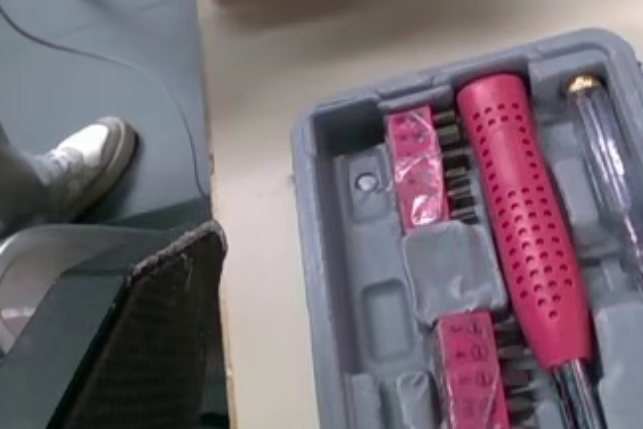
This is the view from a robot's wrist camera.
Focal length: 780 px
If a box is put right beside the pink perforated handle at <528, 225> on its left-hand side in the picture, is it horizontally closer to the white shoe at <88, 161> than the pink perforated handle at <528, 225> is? yes
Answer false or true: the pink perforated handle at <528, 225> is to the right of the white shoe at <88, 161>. true
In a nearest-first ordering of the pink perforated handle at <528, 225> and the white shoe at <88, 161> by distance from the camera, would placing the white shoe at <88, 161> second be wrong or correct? correct
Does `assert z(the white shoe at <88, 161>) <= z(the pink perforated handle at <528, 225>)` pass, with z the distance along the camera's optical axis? no
